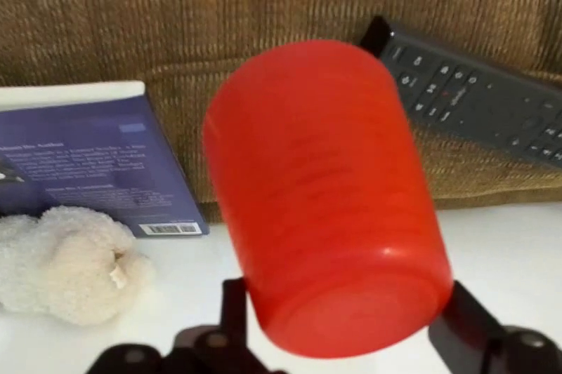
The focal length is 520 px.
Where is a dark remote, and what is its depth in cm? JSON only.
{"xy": [506, 105], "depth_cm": 30.1}
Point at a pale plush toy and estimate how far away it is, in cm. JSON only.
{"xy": [28, 263], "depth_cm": 36.5}
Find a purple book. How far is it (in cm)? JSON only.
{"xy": [86, 154], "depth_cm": 32.0}
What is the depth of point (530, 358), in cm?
11.4
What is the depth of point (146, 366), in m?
0.111
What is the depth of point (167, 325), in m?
0.447
